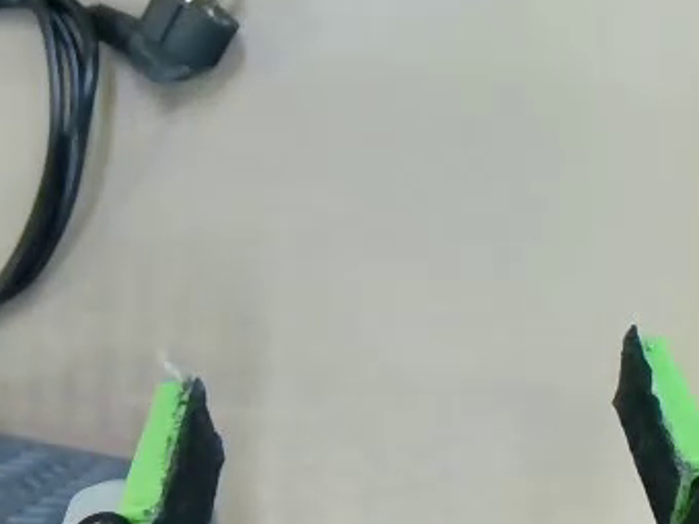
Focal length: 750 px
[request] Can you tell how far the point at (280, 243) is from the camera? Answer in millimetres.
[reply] 302 millimetres
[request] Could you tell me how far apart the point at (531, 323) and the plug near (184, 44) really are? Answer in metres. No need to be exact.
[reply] 0.18 metres
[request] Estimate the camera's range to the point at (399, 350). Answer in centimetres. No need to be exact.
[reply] 30 centimetres
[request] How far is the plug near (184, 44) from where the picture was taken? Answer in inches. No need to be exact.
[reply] 11 inches
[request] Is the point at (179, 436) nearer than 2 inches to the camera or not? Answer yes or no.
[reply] no
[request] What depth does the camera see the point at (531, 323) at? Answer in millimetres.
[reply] 296 millimetres
